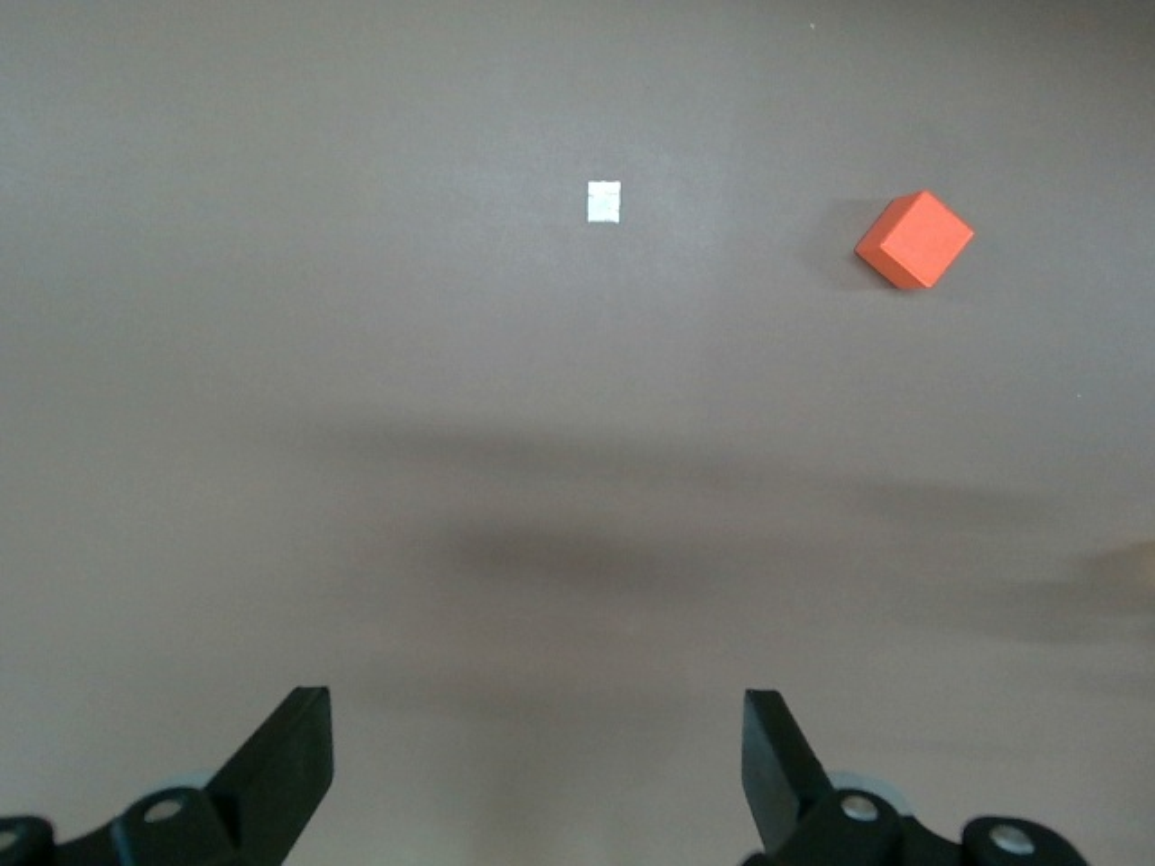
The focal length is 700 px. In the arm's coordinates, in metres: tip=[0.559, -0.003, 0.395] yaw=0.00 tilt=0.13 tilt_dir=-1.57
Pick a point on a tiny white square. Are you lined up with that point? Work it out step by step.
Tiny white square: at (603, 206)
Where the gripper would land: (569, 407)
Gap right in the picture ≈ 0.030 m
Gap up in the picture ≈ 0.153 m
Picture right, in the arm's axes = (cos(yaw), sin(yaw)) = (cos(0.00), sin(0.00)) = (1.000, 0.000)
Picture up, in the arm's axes = (-sin(yaw), cos(yaw)) = (0.000, 1.000)
Move = gap right × picture right + gap up × picture up = 0.030 × (1.000, 0.000) + 0.153 × (0.000, 1.000) = (0.030, 0.153) m
Target = tip + move = (0.559, -0.003) + (0.030, 0.153) = (0.589, 0.150) m
Distance to move = √(0.030² + 0.153²) = 0.156 m
Lined up (within 0.02 m)? 0.156 ≥ 0.02, so no
